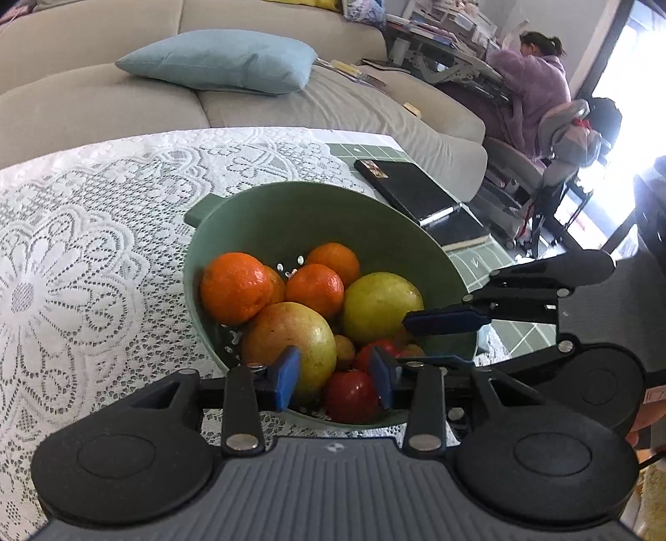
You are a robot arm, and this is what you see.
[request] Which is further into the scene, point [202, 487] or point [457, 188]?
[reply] Point [457, 188] sits farther back.
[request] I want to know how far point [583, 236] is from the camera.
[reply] Its depth is about 184.5 cm.
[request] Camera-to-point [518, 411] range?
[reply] I'd say 6.3 cm.
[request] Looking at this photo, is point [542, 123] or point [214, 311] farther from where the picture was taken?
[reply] I'd go with point [542, 123].
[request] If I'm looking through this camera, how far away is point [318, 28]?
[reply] Close to 99.1 cm.
